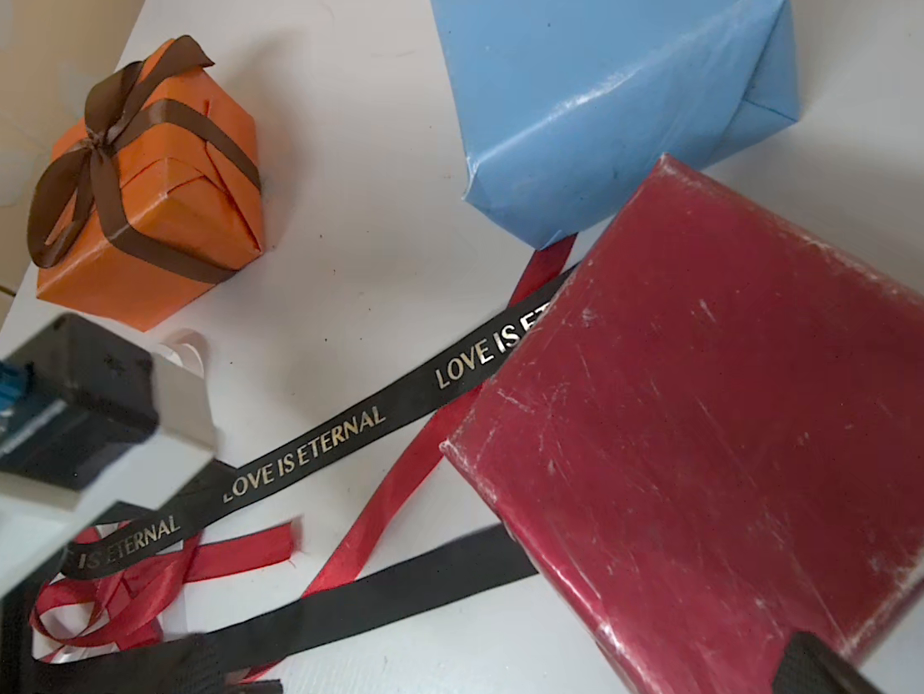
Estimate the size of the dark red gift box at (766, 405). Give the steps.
Physical size: about 12.8 cm
Edge pixels: (578, 613), (884, 277)
Size in pixels = sqrt((884 - 578)^2 + (613 - 277)^2) = 454 px
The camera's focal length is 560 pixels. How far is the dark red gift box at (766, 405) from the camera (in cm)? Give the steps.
Depth = focal length * physical size / size in pixels = 560 * 12.8 / 454 = 15.8 cm
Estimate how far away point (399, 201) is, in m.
0.357
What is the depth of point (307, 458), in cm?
33.2
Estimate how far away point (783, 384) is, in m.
0.164
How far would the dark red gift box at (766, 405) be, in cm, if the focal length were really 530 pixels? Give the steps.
Depth = focal length * physical size / size in pixels = 530 * 12.8 / 454 = 14.9 cm
